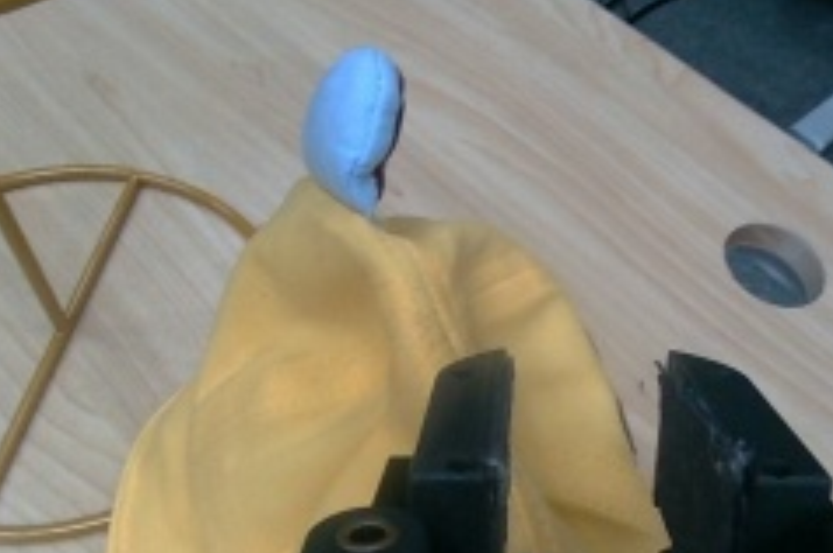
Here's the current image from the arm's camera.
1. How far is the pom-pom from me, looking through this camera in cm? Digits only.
15.0
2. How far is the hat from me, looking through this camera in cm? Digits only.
18.3
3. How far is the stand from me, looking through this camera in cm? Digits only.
27.2
